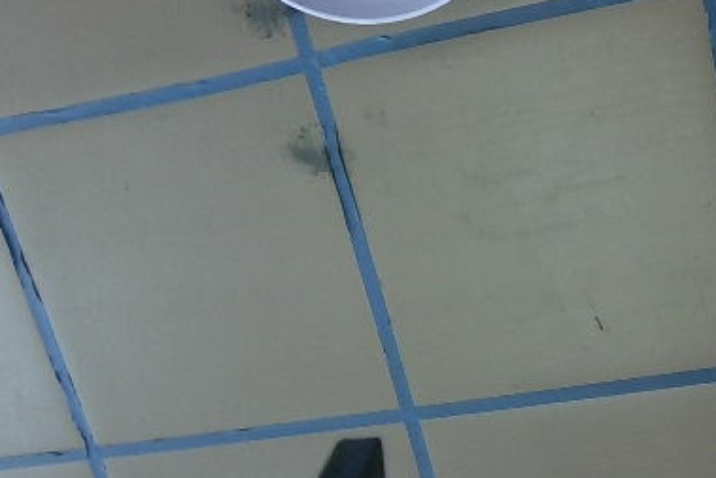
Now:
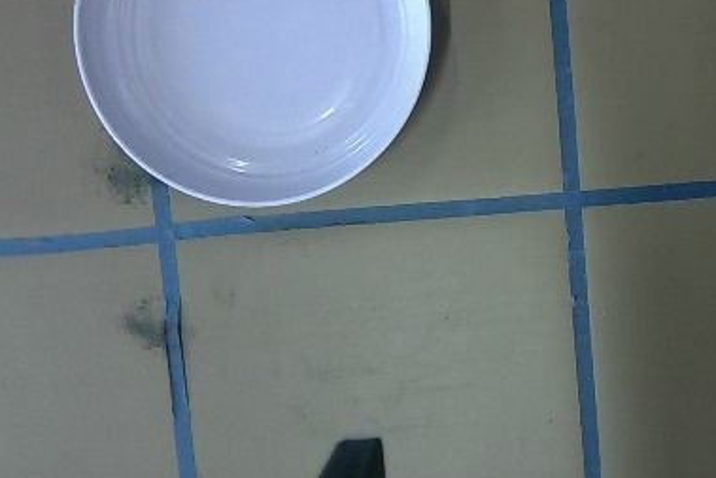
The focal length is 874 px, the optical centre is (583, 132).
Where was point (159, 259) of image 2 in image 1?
[309, 88]
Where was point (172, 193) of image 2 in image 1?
[308, 21]
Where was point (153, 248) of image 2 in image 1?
[302, 78]
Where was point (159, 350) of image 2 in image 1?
[326, 174]
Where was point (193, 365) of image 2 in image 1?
[358, 184]
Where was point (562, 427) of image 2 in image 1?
out of view
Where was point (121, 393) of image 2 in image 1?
[298, 217]
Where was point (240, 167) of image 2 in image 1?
out of view
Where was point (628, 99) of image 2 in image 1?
out of view
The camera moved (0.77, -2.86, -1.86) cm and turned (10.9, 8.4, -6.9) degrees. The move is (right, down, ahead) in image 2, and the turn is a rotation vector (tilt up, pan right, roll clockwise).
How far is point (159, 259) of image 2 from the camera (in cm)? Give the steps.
In image 1: (309, 88)
Lens distortion: small
With the camera's turn undone = (309, 88) rotated by (-10.9, -8.4, 6.9) degrees = (156, 214)
Disparity in y = 214 − 259 = -45 px
Pixels from centre = 214 − 132 = 82 px
Depth = (focal length × move down − pixels from centre × move ahead) ÷ disparity = (874 × (-2.86) − 82 × (-1.86)) ÷ (-45) = (-2499.64 − (-152.52)) ÷ (-45) = -2347.12 ÷ (-45) = 52.2 cm
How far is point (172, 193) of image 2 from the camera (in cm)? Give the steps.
In image 1: (308, 21)
Lens distortion: small
With the camera's turn undone = (308, 21) rotated by (-10.9, -8.4, 6.9) degrees = (169, 144)
Disparity in y = 144 − 193 = -49 px
Pixels from centre = 144 − 132 = 12 px
Depth = (focal length × move down − pixels from centre × move ahead) ÷ disparity = (874 × (-2.86) − 12 × (-1.86)) ÷ (-49) = (-2499.64 − (-22.32)) ÷ (-49) = -2477.32 ÷ (-49) = 50.6 cm
